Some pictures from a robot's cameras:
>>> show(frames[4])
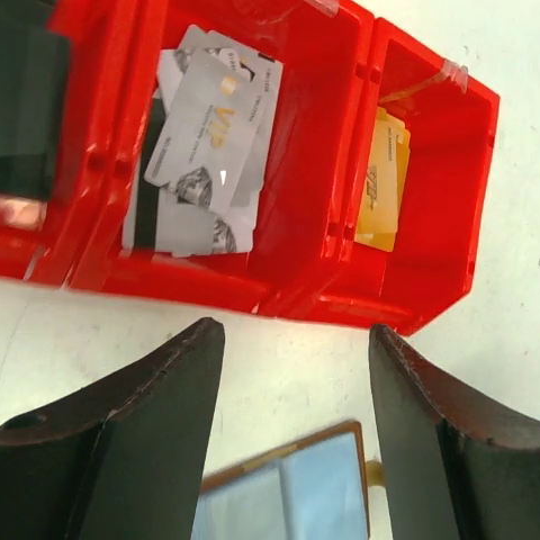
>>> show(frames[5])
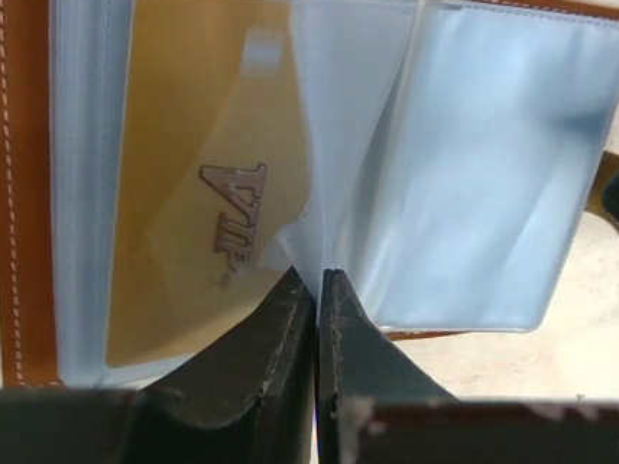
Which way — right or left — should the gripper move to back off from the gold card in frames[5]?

right

